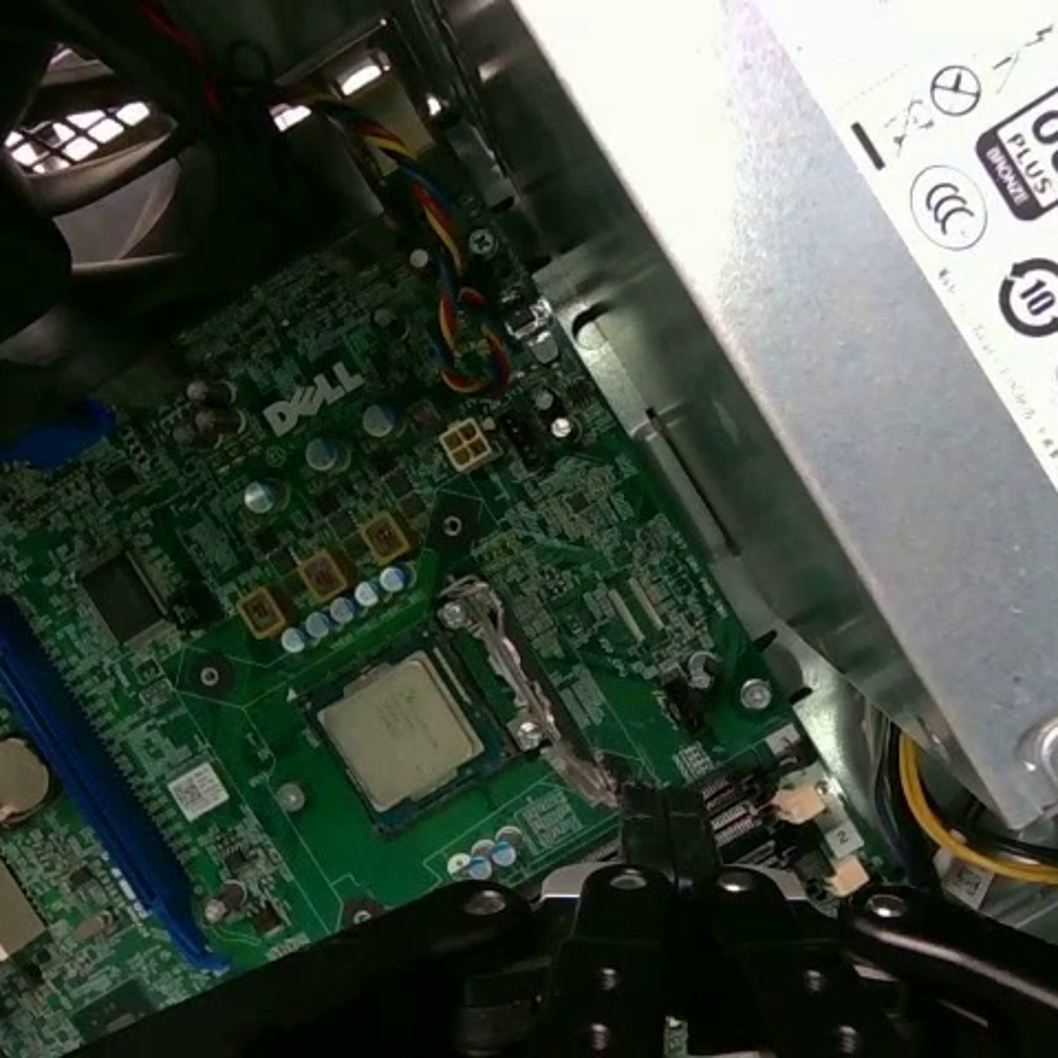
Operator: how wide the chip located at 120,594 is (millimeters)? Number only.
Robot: 15
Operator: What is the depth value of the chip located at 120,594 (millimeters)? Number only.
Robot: 224
